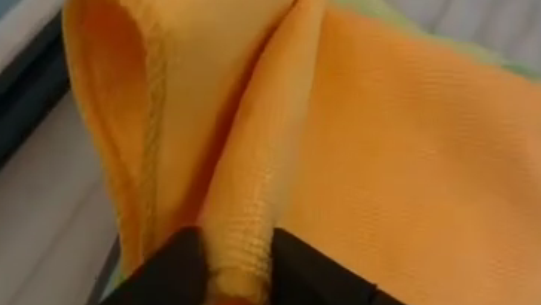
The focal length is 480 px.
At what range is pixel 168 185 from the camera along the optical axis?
9.9 cm

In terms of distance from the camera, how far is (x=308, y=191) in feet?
0.497

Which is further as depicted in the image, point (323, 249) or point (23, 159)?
point (23, 159)

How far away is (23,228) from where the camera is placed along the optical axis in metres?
0.168

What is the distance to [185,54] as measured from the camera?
94mm

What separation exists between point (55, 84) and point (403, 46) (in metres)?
0.131

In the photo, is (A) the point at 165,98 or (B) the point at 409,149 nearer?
(A) the point at 165,98

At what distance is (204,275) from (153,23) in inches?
1.90

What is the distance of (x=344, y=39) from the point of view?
0.176 metres

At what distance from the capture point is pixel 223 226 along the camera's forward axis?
9.3 centimetres

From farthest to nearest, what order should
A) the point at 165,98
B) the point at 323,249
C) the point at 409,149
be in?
1. the point at 409,149
2. the point at 323,249
3. the point at 165,98

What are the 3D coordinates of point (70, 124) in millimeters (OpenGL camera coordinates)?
(-81, 12, -186)

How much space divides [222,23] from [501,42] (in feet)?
0.836

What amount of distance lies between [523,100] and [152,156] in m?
0.137

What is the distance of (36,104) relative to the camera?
0.176 meters

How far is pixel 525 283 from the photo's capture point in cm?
16.8

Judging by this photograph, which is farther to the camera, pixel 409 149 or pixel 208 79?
pixel 409 149

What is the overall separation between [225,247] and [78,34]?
0.053 meters

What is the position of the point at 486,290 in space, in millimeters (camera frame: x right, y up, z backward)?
(68, -45, -164)

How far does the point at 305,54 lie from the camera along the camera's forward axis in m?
0.128

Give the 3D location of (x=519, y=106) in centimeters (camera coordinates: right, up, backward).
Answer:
(8.2, 1.5, -17.6)

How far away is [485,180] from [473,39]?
6.20 inches

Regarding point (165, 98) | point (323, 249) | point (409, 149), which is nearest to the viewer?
point (165, 98)
